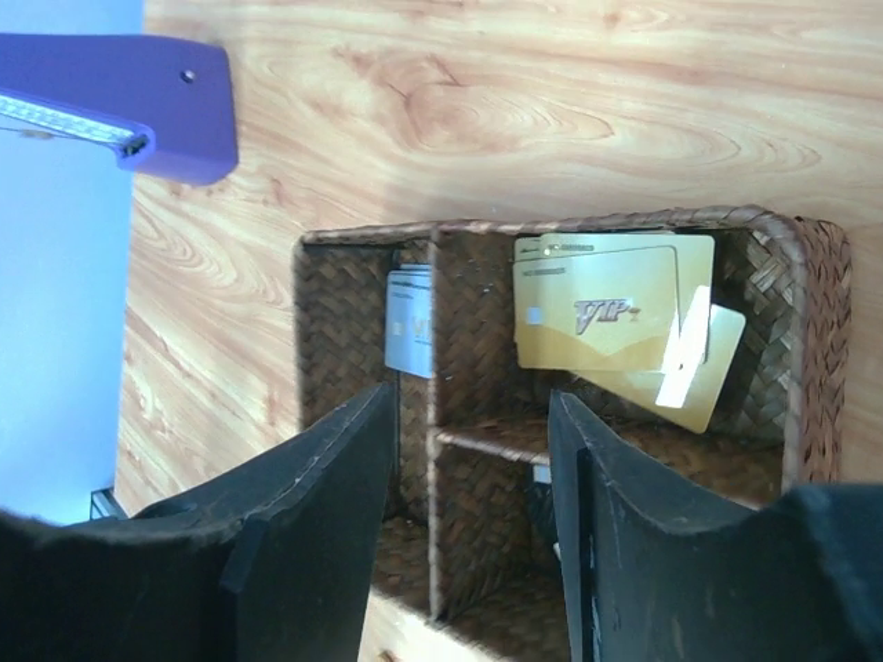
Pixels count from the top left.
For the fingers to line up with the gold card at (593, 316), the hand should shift 2.1 inches to the right.
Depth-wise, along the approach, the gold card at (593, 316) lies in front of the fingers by 3.9 inches.
